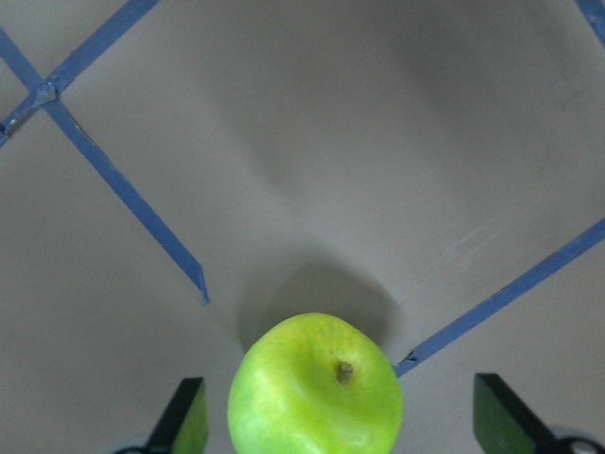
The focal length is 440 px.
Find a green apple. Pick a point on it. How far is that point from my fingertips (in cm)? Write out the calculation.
Where the fingertips would meet: at (336, 385), depth ≈ 16.0 cm
Green apple: at (316, 390), depth ≈ 19.5 cm
Forward = object depth - fingertip depth = 19.5 - 16.0 = 3.5 cm
Right of the fingertips ≈ -0.7 cm
Down from the fingertips ≈ 1.5 cm
Total distance = √(forward² + right² + down²) = √(3.5² + (-0.7)² + 1.5²) = 3.9 cm
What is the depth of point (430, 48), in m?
0.216
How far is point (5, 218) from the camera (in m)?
0.240
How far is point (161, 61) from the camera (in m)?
0.221
